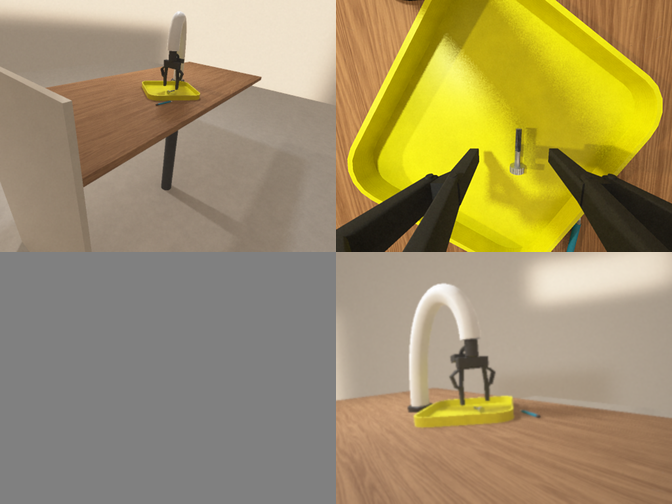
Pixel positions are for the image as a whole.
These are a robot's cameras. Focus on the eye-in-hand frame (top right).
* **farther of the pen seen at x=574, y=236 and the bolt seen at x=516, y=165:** The pen.
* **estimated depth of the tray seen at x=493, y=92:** 15.4 cm.
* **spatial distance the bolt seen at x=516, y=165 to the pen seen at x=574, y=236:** 14.3 cm.
